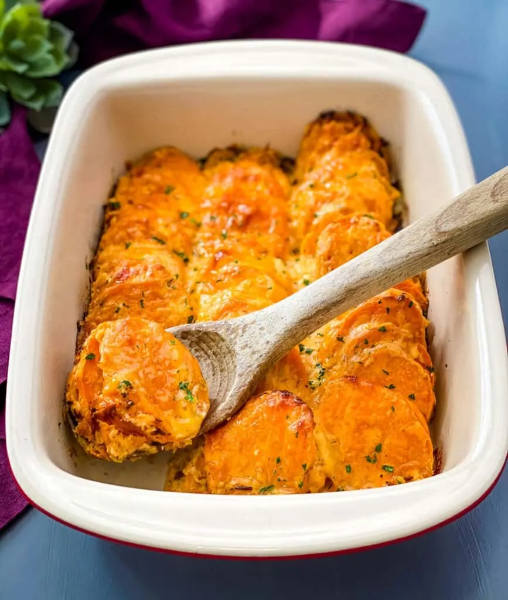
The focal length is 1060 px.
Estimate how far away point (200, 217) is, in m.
0.554
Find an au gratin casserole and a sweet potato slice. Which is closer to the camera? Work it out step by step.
Au gratin casserole: pixel (243, 271), depth: about 51.3 cm
Sweet potato slice: pixel (134, 391), depth: about 45.1 cm
Compare the depths: 45.1 < 51.3
Closer to the camera: sweet potato slice
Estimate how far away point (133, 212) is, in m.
0.542
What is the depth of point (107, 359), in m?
0.457
